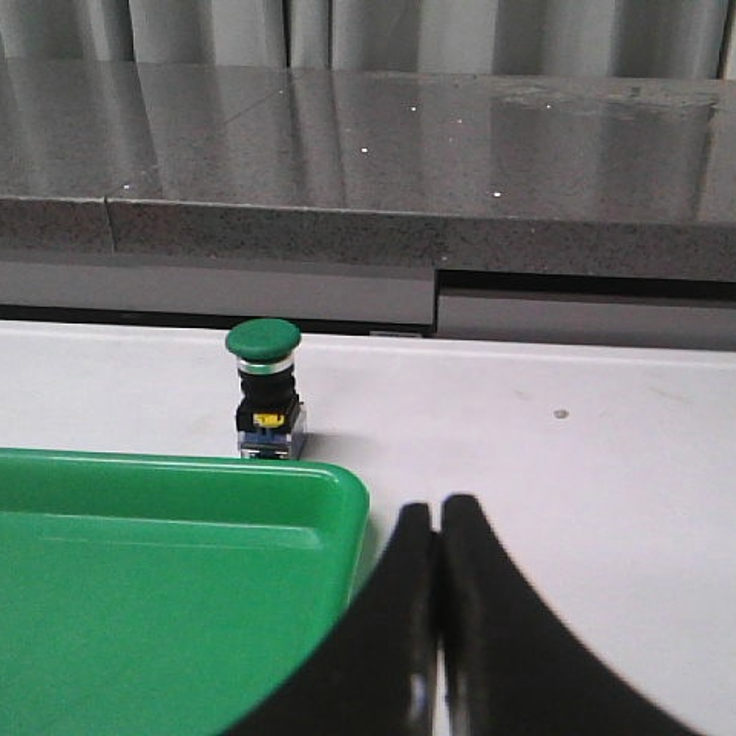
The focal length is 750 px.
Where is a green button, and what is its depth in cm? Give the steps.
Position in the image: (261, 341)
Edges: (226, 340), (299, 340)
Size in pixels = 299 - 226 = 73 px
Physical size ≈ 3.7 cm
Distance from the camera = focal length × physical size / size in pixels = 750 × 3.7 / 73 = 38.0 cm
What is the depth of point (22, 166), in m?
0.58
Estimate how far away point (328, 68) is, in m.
1.01
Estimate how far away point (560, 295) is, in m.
0.54
